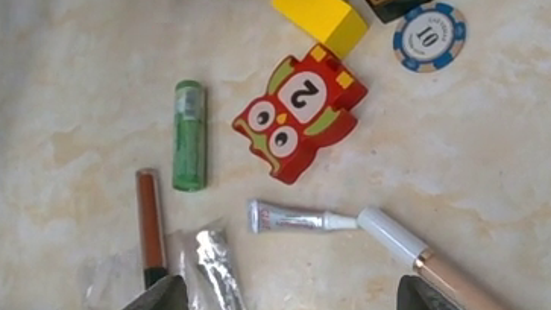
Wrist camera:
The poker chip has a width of thirty-nine millimetres.
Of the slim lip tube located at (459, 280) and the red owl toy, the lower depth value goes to the slim lip tube.
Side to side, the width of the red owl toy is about sixty-seven millimetres.
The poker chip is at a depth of three hundred fifty-one millimetres.
